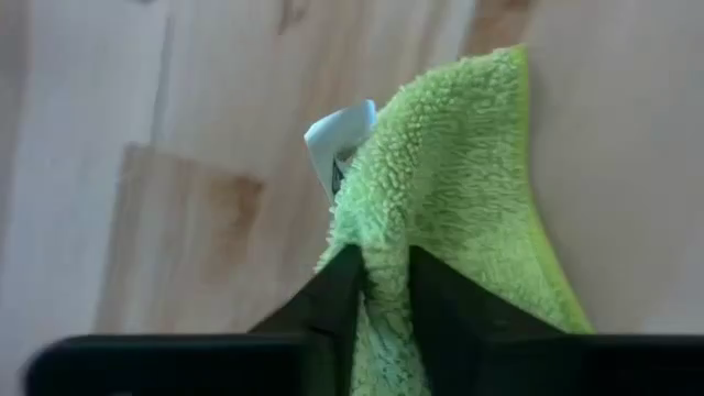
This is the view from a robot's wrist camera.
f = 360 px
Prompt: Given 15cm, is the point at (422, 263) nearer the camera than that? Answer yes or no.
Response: yes

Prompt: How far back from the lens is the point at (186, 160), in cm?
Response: Its depth is about 10.5cm.

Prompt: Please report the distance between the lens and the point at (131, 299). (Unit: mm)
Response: 113mm or so.

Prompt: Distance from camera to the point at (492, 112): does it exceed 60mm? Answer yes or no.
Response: yes

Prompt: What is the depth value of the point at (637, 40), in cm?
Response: That's 9.9cm.

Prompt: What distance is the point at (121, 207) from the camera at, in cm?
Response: The point at (121, 207) sits about 10.8cm away.

